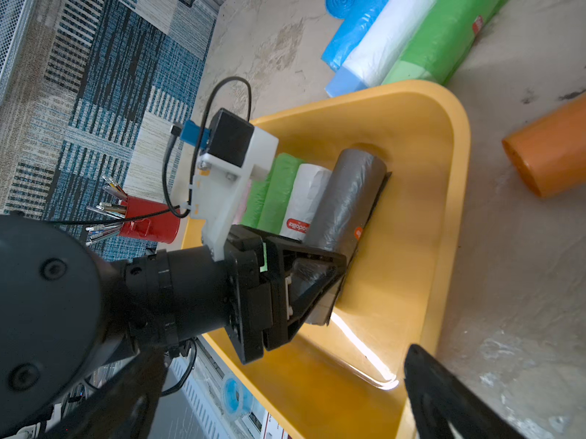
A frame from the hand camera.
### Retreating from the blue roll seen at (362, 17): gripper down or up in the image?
down

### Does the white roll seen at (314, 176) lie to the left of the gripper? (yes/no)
no

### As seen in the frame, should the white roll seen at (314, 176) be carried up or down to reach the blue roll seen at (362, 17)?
up

